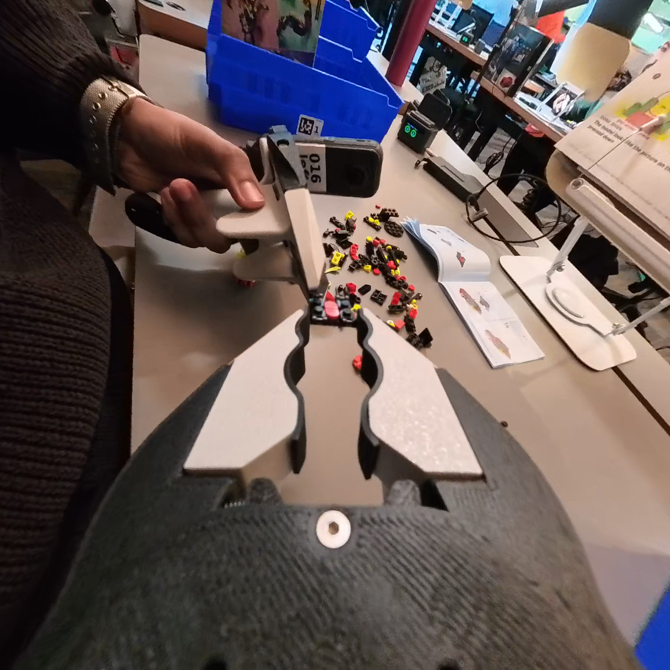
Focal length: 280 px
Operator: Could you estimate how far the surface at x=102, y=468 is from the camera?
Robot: 16.3 cm.
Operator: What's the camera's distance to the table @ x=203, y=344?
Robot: Approximately 22.7 cm.
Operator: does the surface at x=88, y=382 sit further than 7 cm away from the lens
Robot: yes
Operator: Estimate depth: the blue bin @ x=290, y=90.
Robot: Roughly 40.8 cm from the viewpoint.
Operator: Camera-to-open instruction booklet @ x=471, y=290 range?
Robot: Roughly 39.7 cm from the viewpoint.
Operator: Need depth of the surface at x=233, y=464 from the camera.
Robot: That's 6.4 cm.
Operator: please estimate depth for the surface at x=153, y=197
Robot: The surface at x=153, y=197 sits about 21.8 cm away.
